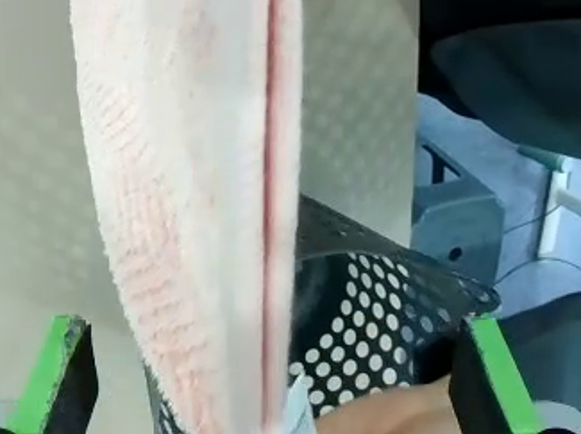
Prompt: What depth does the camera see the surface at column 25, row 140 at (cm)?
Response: 48.1

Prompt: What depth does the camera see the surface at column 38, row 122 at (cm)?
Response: 47.9

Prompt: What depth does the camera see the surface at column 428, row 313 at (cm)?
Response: 50.8

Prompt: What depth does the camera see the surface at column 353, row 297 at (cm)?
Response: 60.1

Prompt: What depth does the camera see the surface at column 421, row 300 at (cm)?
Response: 50.9

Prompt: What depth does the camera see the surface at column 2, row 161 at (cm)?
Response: 47.9

